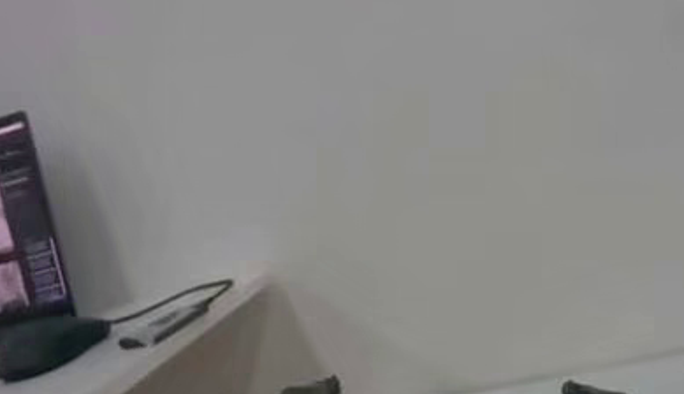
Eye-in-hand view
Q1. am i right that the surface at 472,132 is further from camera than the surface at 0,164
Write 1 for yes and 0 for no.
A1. 0

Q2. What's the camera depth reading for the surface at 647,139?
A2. 590 millimetres

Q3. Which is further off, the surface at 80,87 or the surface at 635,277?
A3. The surface at 80,87

